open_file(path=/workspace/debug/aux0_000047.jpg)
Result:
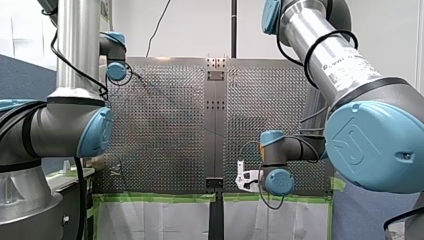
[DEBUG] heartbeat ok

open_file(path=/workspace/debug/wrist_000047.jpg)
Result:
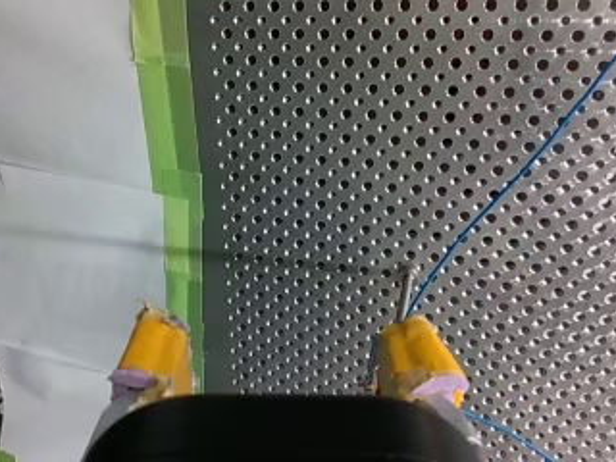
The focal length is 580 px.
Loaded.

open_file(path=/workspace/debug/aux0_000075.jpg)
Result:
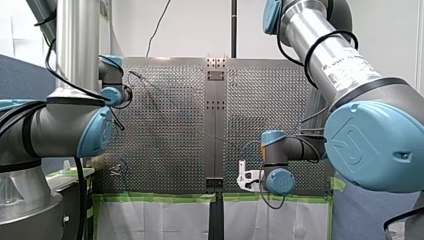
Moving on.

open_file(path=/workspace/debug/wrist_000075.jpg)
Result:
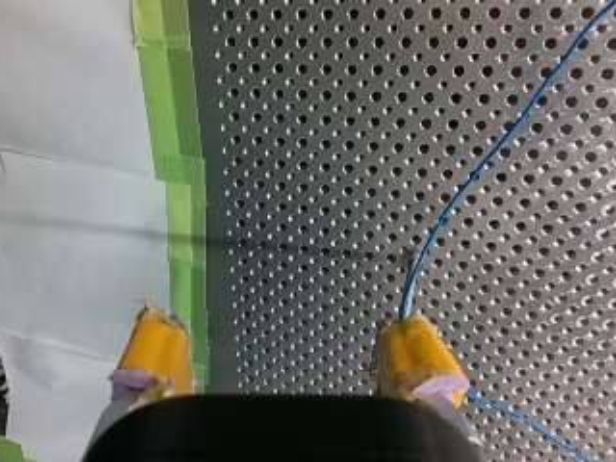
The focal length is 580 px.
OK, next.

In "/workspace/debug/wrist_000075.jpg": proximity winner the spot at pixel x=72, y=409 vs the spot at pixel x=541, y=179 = spot at pixel x=541, y=179
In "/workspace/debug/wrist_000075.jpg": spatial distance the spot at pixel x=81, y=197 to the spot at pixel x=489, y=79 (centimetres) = 39.5
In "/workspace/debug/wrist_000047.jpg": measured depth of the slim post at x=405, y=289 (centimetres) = 50.8
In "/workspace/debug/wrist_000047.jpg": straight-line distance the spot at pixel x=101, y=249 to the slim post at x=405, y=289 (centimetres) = 31.4
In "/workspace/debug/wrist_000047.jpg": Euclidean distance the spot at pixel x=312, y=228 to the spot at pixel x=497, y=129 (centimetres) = 17.2
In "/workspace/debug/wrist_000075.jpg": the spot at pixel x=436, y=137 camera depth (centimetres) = 46.8
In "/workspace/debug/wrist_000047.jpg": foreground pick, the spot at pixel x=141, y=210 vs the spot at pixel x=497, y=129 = spot at pixel x=497, y=129
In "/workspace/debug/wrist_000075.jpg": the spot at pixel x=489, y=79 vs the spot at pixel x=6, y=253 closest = spot at pixel x=489, y=79
